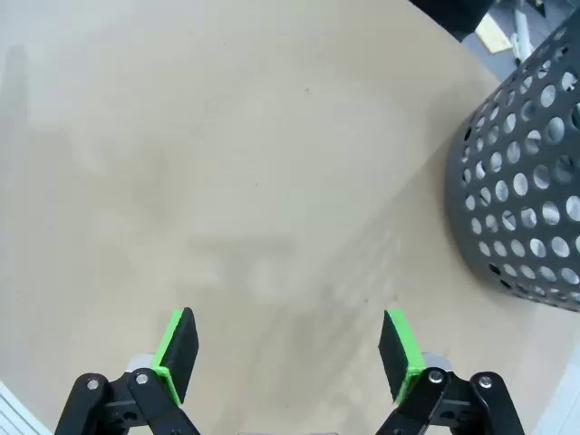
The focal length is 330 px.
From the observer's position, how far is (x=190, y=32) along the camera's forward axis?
25.4 cm

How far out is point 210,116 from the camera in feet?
0.814

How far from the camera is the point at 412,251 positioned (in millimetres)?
264

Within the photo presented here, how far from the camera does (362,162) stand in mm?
266

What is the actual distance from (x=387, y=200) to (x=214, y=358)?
0.187 meters

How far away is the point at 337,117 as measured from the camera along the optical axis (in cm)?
26.7

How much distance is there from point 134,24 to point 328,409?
0.386m

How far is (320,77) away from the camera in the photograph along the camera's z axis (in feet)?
0.884

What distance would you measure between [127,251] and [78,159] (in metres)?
0.089

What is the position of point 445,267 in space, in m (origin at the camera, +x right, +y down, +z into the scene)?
(0.138, 0.037, 0.268)

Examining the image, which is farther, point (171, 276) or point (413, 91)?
point (413, 91)

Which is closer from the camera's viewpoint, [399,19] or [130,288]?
[130,288]

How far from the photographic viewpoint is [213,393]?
0.732ft

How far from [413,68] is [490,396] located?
0.309 m

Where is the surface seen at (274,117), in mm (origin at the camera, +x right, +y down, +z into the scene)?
(-13, -88, 257)

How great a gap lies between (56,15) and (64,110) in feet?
0.445

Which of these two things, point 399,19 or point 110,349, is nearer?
point 110,349

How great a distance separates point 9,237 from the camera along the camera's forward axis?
20.5 centimetres

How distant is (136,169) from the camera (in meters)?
0.233

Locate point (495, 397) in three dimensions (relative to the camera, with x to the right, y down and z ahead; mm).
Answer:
(59, 49, 72)

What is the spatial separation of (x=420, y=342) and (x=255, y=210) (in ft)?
0.586
